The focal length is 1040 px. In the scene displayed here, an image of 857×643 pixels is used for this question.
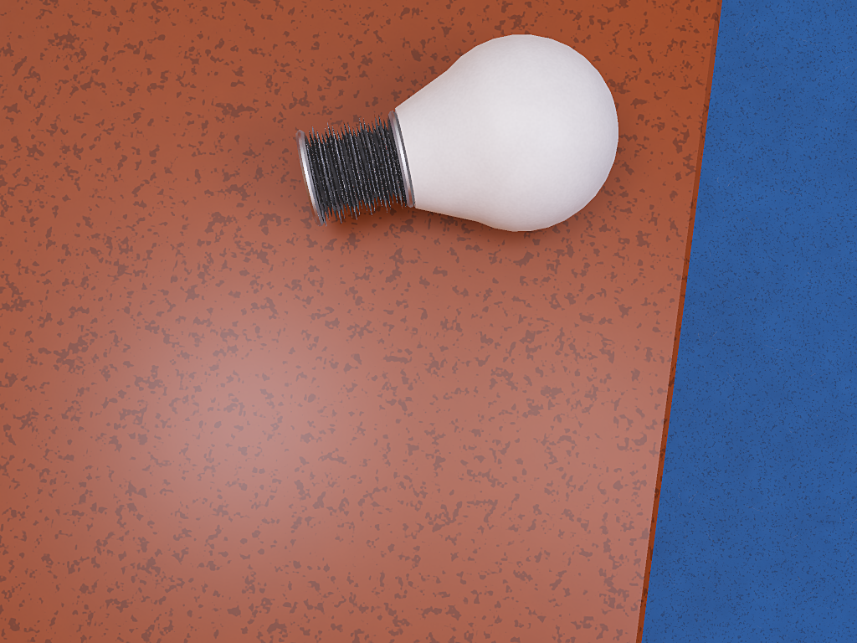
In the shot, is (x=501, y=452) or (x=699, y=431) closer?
(x=501, y=452)

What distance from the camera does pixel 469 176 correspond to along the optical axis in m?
0.251

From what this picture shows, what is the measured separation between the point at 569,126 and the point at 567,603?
12.7cm

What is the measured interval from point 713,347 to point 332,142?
93.3 cm

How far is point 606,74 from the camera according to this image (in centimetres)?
29.5

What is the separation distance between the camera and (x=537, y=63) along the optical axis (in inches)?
9.72

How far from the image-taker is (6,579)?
279mm

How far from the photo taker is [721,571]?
110.1 centimetres

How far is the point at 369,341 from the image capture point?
0.941 ft

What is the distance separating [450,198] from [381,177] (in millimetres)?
18

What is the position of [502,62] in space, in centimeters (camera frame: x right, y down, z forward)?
(1.8, -6.2, 24.8)

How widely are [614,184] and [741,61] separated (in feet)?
3.131

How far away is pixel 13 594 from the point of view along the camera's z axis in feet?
0.914

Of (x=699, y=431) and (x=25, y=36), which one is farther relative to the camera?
(x=699, y=431)

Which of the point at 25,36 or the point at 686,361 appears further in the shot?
the point at 686,361

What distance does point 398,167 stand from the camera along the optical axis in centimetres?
25.7

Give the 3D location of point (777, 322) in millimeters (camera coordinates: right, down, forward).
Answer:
(382, 1, 1131)
